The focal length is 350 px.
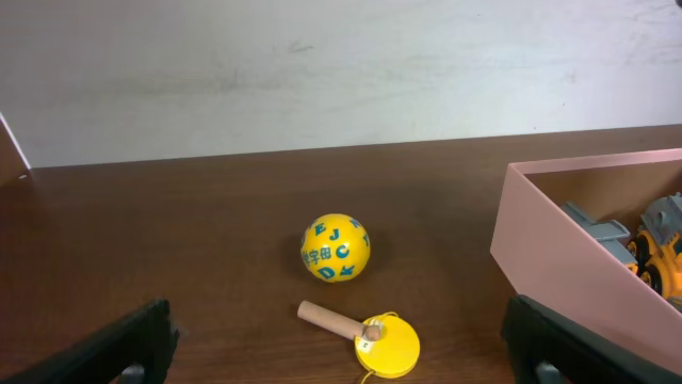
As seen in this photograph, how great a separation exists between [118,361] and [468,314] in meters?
0.283

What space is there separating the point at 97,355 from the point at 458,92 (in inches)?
23.86

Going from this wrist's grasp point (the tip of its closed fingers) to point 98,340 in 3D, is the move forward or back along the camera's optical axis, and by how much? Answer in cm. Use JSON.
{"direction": "back", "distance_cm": 2.7}

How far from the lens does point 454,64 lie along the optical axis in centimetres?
56.0

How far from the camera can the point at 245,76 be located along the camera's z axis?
553 mm

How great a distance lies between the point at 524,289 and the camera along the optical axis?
302mm

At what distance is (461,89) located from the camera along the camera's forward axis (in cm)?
58.0

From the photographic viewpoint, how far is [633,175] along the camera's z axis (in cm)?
32.2

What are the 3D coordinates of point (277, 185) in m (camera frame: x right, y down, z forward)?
(-0.096, -0.012, 0.513)

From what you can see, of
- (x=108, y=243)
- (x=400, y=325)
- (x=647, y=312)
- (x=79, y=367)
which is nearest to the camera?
(x=79, y=367)

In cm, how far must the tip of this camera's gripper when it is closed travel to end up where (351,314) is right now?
22.1

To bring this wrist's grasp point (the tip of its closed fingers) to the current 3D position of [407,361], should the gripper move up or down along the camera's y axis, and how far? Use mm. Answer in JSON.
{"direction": "down", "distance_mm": 90}

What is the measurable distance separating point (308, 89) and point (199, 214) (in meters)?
0.264

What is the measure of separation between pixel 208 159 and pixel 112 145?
6.57 inches

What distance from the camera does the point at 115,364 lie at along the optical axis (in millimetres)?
71

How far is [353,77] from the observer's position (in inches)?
22.15

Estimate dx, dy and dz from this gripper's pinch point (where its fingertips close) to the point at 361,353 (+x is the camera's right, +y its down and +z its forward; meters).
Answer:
(0.015, 0.086, 0.162)

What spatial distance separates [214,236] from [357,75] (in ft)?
1.099

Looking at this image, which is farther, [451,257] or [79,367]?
[451,257]

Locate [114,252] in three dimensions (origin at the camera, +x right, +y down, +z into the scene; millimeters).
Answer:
(-263, 68, 395)

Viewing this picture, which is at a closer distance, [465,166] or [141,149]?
[465,166]

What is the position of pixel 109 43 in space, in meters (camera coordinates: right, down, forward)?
(-0.353, -0.226, 0.517)

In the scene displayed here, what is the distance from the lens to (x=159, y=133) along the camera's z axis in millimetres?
591

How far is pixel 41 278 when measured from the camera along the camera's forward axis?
36.3cm

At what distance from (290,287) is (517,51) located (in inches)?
20.08

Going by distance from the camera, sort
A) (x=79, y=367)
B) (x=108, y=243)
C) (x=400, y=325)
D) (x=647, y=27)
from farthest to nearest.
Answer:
(x=647, y=27) → (x=108, y=243) → (x=400, y=325) → (x=79, y=367)

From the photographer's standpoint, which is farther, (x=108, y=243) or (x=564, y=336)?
(x=108, y=243)
